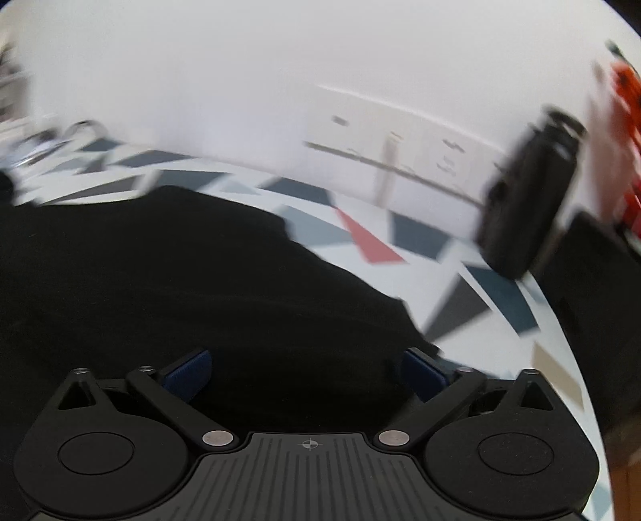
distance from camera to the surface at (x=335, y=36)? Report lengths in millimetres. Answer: The surface at (x=335, y=36) sits about 297 millimetres away.
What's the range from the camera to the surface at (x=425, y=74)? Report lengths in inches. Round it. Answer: The surface at (x=425, y=74) sits about 12 inches away.
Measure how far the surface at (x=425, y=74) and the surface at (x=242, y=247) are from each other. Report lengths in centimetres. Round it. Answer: 32 centimetres or so.
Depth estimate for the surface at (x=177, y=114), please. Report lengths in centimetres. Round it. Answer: About 41 centimetres from the camera.
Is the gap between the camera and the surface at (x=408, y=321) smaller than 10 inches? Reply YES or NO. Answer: YES
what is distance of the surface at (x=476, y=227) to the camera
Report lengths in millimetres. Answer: The camera is 378 millimetres from the surface at (x=476, y=227).
